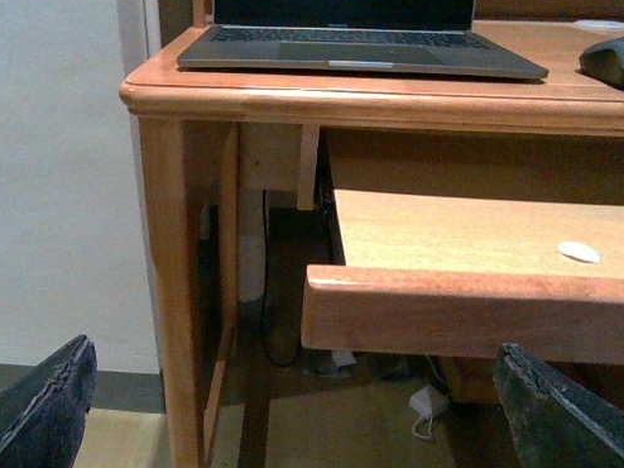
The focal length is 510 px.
The distance separating the mouse from the fingertips is 43.8 cm.
Relative to the end effector, the small white disc falls on the right.
The gripper's remaining advance to be level with the small white disc is 21.0 cm.
